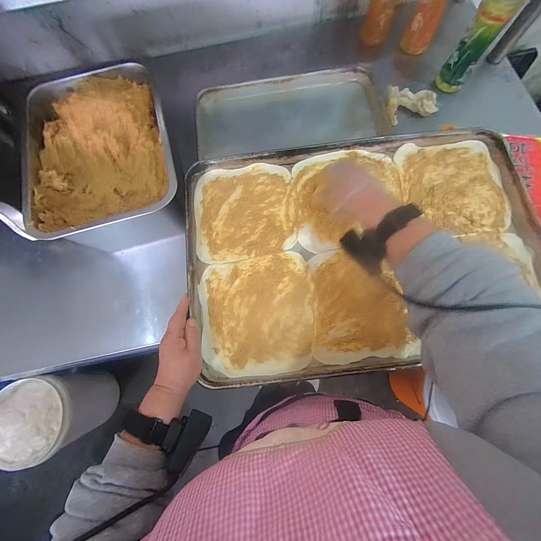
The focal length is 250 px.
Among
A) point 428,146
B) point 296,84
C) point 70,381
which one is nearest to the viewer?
point 428,146

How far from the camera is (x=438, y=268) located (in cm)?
26.5

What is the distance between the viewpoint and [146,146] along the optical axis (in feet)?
1.611

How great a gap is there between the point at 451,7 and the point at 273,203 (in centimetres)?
82.8

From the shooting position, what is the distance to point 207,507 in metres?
0.196

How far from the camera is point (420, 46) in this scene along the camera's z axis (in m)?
0.638

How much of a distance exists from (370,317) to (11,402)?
128.1 cm

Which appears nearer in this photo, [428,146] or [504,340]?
[504,340]

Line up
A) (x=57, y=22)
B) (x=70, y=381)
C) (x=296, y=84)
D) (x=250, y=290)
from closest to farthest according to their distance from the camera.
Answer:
1. (x=250, y=290)
2. (x=296, y=84)
3. (x=57, y=22)
4. (x=70, y=381)

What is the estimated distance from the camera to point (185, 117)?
0.665m

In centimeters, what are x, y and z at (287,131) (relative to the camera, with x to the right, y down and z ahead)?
(3.8, -31.5, 55.3)

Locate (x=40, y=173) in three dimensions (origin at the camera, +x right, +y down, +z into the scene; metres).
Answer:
(-0.428, -0.181, 0.456)

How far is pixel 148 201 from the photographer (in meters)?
0.512

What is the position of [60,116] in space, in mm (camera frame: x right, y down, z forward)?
(-414, -304, 483)

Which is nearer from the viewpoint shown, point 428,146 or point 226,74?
point 428,146

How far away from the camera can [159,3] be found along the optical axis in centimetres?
64.4

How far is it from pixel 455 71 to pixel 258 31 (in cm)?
54.3

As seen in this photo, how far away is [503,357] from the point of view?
0.650 feet

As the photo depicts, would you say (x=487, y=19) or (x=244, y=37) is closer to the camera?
(x=487, y=19)

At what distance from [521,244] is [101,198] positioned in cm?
79.1

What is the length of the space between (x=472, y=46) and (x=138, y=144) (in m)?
0.745

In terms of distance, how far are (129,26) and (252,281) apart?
0.796m

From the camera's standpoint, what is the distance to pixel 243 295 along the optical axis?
0.420 metres
